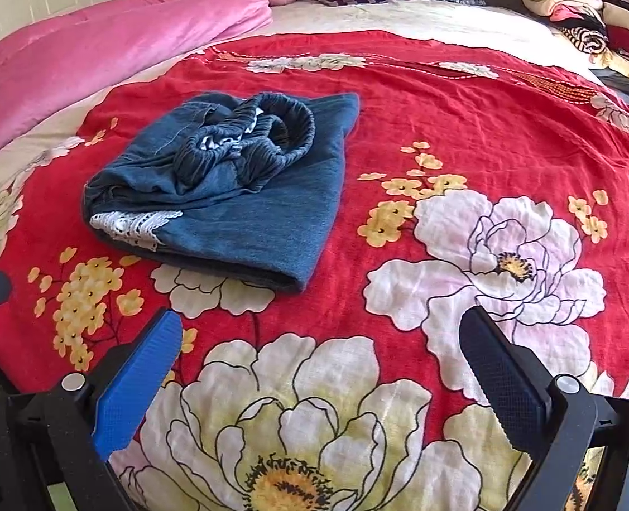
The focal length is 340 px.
Question: Which one is closer to the lens, the spot at pixel (x=32, y=325) or the spot at pixel (x=102, y=23), in this image?
Answer: The spot at pixel (x=32, y=325) is closer to the camera.

Question: For the spot at pixel (x=432, y=76) and the spot at pixel (x=308, y=505), whose distance to the camera is larger?
Answer: The spot at pixel (x=432, y=76) is farther.

Question: hey which is further back, the spot at pixel (x=195, y=46) or the spot at pixel (x=395, y=362)
Answer: I'd go with the spot at pixel (x=195, y=46).

